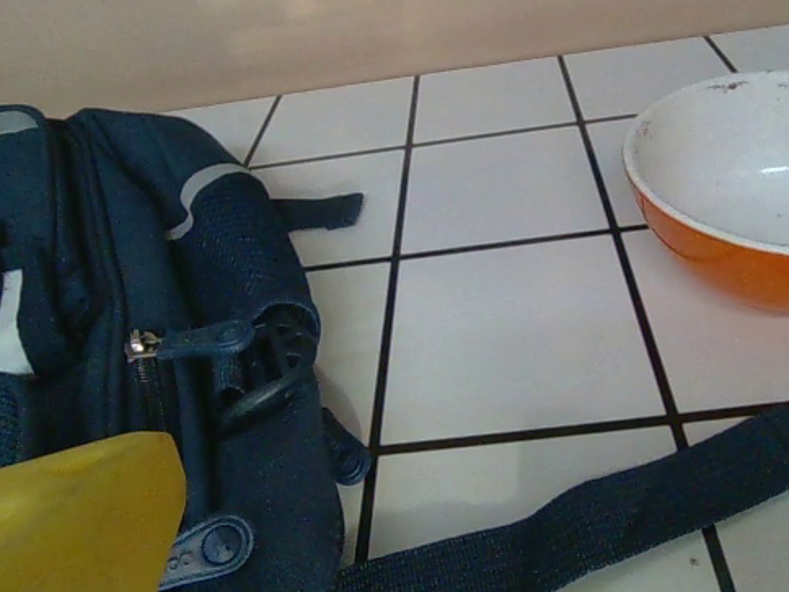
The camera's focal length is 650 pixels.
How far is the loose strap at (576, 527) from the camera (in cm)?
17.6
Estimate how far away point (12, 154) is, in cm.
28.8
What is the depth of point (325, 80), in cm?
49.2
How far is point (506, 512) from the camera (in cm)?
19.1
